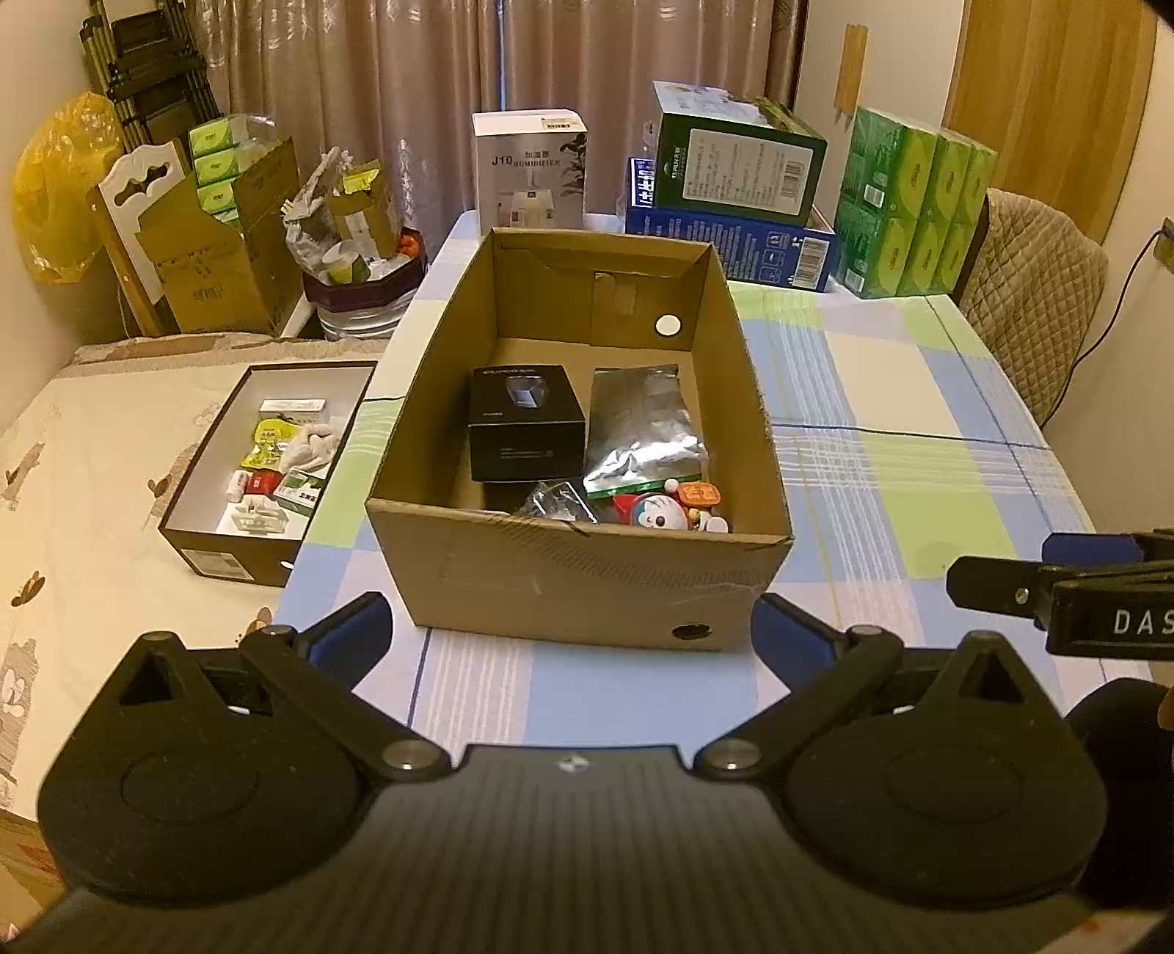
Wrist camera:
Looking through the camera, how would the blue box at (762, 249) have to move, left/right, up/down and forward/back, to end up at the black box at (525, 421)? Report lengths in inches. -> 10.8 inches left, 9.7 inches down, 10.7 inches back
Is the white humidifier box at (527, 172) farther from the camera or closer to it than the black box at (525, 421)? -> farther
Is the black box at (525, 421) small enough across to fit between gripper fingers set to 1.9 inches? True or false? -> false
